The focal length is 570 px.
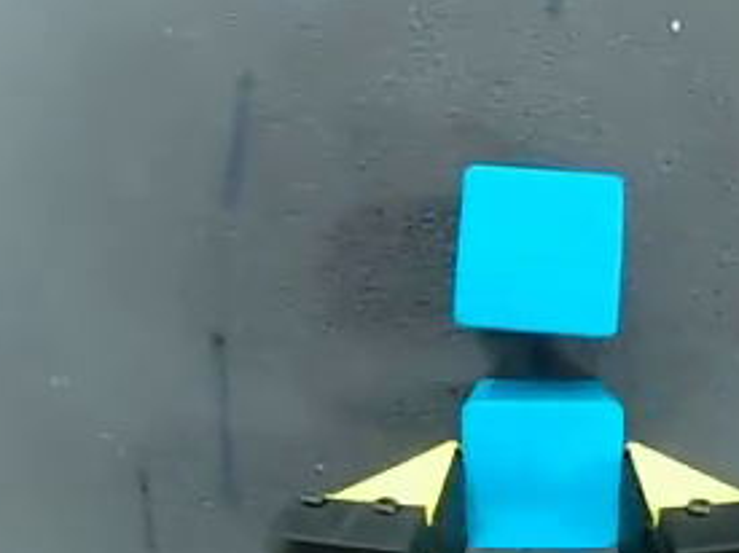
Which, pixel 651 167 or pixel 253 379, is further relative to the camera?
pixel 253 379

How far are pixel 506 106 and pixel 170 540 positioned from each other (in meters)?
0.161

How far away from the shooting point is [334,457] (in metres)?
0.141

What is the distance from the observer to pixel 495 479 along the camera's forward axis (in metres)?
0.100

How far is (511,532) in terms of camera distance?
0.328ft

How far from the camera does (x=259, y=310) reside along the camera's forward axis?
14.7cm

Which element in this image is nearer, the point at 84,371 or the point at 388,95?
the point at 388,95

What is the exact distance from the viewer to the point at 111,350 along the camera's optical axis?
0.536ft

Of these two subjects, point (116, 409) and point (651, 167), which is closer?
point (651, 167)

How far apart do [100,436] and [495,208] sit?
14.6 centimetres

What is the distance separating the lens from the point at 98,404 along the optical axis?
166mm

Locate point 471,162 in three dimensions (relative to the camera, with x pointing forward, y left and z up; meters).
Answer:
(0.132, -0.024, 0.027)

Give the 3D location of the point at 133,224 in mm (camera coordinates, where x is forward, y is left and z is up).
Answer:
(161, 73, 14)

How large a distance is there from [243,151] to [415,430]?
8.5 cm

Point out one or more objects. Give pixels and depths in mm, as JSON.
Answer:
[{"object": "blue cube", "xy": [544, 463], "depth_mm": 98}]

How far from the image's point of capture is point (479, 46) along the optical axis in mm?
132

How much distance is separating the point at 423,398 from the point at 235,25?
0.384 feet

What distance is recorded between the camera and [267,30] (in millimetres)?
150
